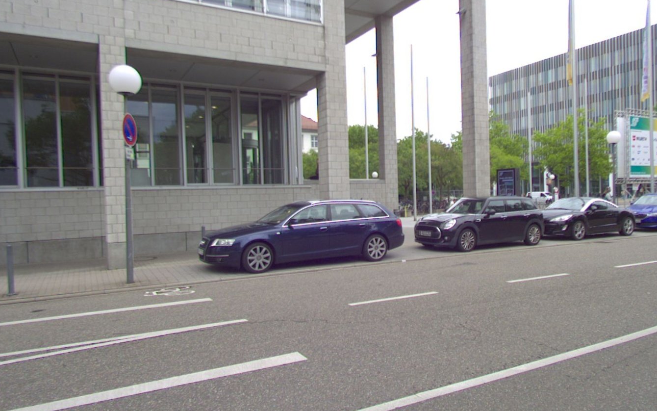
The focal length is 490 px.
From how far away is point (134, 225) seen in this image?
36.7 ft

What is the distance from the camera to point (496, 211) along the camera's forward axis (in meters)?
12.9

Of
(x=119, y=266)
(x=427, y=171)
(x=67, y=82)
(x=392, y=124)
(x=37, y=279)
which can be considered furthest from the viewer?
(x=427, y=171)

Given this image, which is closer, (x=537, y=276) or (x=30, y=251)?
(x=537, y=276)

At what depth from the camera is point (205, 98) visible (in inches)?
706

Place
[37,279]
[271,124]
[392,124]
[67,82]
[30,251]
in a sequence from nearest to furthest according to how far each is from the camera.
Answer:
[37,279] < [30,251] < [67,82] < [271,124] < [392,124]

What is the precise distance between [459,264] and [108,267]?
25.1 ft

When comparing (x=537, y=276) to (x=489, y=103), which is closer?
(x=537, y=276)

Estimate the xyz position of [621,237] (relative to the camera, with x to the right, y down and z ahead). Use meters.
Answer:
(9.65, 1.02, 15.38)

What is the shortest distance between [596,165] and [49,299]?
5175 cm

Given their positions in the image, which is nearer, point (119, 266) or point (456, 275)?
point (456, 275)

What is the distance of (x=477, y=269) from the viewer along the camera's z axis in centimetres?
939

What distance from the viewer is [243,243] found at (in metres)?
10.1

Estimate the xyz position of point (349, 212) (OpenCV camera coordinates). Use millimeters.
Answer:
(550, 162, 12168)

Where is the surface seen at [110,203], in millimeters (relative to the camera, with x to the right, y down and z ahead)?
(-5685, -64, 13403)

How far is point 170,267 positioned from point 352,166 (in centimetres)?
539

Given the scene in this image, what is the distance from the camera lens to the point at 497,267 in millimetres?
9631

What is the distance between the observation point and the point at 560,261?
33.2 feet

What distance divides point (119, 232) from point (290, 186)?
18.7 feet

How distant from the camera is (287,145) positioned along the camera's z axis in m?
16.0

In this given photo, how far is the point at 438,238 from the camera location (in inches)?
512

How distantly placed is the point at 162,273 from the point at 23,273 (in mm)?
2953

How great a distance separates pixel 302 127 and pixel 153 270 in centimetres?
753
